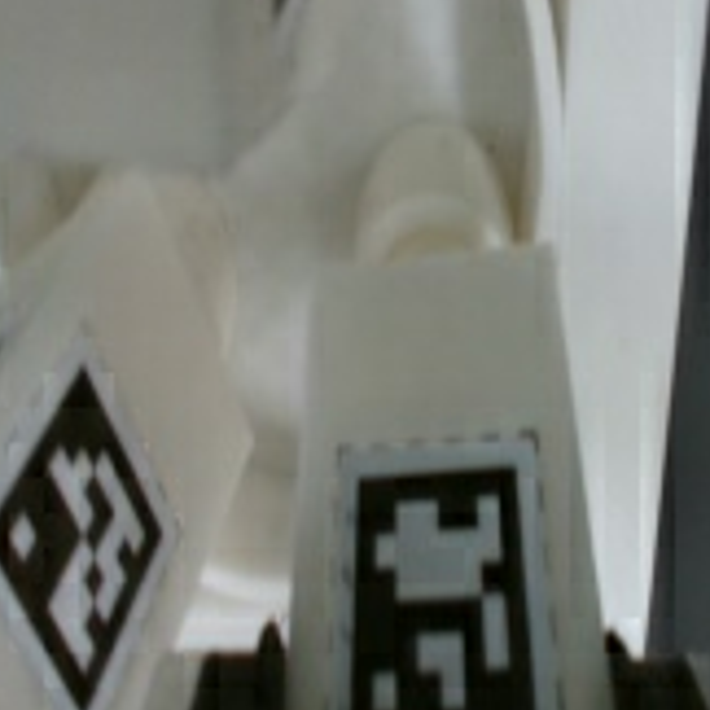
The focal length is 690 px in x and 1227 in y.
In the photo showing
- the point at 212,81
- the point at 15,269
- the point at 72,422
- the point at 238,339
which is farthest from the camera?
the point at 238,339

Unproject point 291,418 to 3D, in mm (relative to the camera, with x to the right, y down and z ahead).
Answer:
(-14, 8, 156)

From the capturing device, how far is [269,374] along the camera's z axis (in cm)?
15.3

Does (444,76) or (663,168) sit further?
(444,76)

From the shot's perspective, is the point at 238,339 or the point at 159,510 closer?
the point at 159,510

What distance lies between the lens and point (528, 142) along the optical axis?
0.120 m

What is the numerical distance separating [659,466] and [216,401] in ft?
0.266

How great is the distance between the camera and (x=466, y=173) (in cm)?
12.6

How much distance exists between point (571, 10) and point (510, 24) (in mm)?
19

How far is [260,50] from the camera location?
0.060m

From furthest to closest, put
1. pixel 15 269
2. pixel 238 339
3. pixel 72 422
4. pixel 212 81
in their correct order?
pixel 238 339
pixel 15 269
pixel 72 422
pixel 212 81

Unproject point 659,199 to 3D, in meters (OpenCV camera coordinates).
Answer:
(0.049, -0.014, 0.108)

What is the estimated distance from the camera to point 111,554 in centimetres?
10.6

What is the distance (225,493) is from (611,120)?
7.6 cm

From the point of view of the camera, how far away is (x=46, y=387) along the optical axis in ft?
0.328

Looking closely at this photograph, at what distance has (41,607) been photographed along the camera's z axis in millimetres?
96

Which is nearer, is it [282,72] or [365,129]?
[282,72]

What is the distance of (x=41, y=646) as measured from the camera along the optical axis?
0.096 meters

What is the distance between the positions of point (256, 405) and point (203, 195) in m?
0.030

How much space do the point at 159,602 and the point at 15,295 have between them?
35mm

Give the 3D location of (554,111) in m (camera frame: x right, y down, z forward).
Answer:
(0.031, -0.021, 0.106)

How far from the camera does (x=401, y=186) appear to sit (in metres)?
0.127

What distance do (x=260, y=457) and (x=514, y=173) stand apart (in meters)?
0.068
